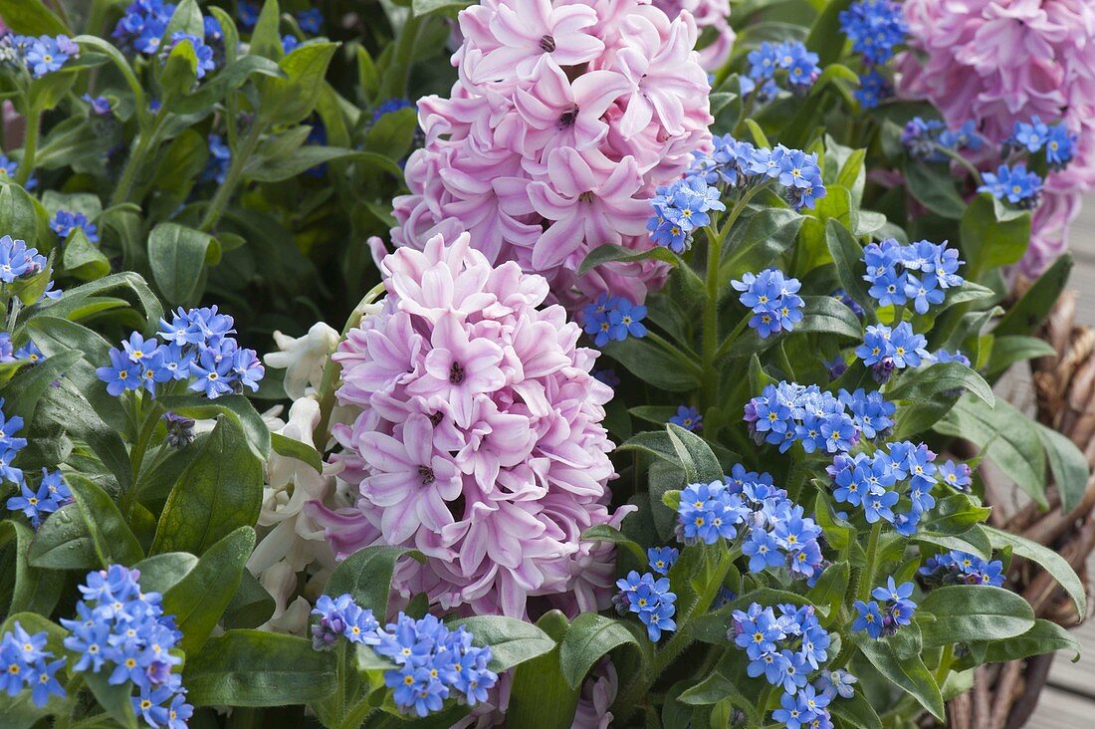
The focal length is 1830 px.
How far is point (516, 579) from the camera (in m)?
0.497
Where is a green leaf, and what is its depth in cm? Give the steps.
Pixel: (258, 672)
Edge pixels: (130, 711), (334, 670)
Size in the image = sqrt((334 - 130)**2 + (711 - 670)**2) = 208 px
Physical size ~ 5.3 cm
Depth = focal length * physical size / size in the image = 1830 * 5.3 / 208 = 46.6 cm
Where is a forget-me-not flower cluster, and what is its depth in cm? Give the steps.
Pixel: (411, 654)
Edge pixels: (313, 610), (490, 687)
Size in the image = sqrt((490 - 313)**2 + (687 - 610)**2) = 193 px
Physical size ~ 4.7 cm
Depth = focal length * physical size / size in the image = 1830 * 4.7 / 193 = 44.6 cm
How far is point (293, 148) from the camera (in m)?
0.654
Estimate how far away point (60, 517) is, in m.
0.466
